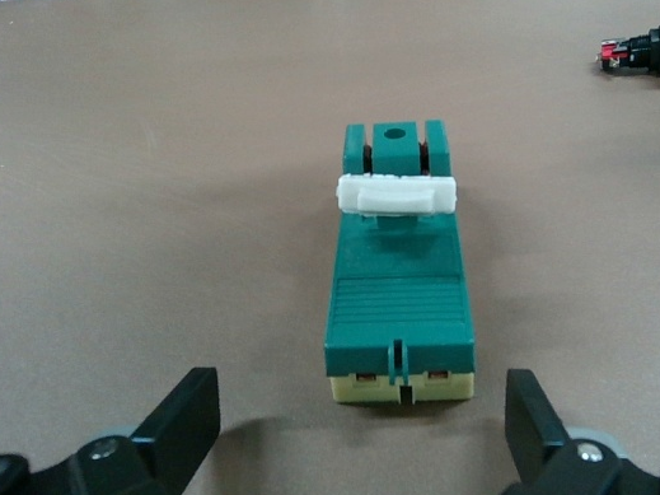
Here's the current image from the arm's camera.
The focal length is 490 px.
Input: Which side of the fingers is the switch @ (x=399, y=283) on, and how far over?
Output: 12 millimeters right
